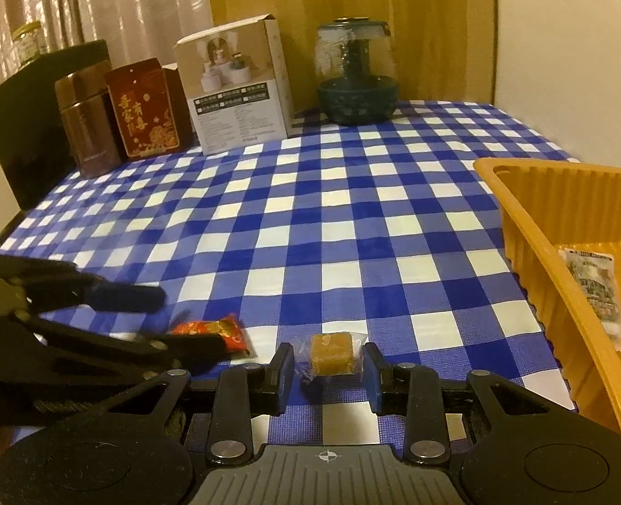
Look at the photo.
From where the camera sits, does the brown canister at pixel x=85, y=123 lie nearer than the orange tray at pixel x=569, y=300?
No
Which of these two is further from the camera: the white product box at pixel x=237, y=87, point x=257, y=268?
The white product box at pixel x=237, y=87
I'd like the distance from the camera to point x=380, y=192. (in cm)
32.6 centimeters
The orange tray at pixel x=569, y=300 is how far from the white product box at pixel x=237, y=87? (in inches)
17.9 inches
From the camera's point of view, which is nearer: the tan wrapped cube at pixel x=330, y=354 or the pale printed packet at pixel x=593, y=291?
The tan wrapped cube
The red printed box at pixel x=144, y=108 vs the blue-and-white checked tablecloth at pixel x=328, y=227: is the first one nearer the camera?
No
